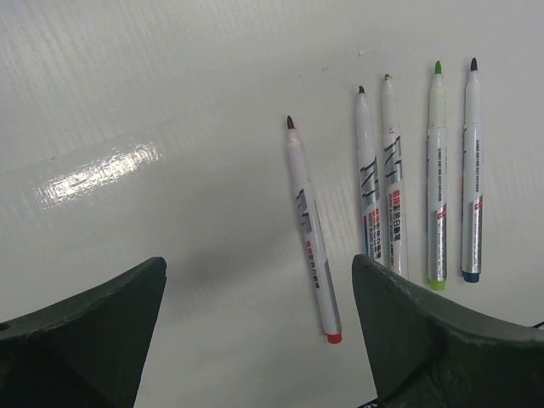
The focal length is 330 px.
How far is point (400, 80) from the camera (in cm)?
18.0
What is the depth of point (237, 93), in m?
0.17
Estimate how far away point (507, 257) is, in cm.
21.8
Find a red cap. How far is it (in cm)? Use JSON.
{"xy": [335, 339], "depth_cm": 19.9}
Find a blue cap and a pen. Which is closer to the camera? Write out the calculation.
Blue cap: at (473, 278), depth ≈ 20.8 cm
Pen: at (307, 207), depth ≈ 18.1 cm
Compare the depths: 18.1 < 20.8
Closer: pen
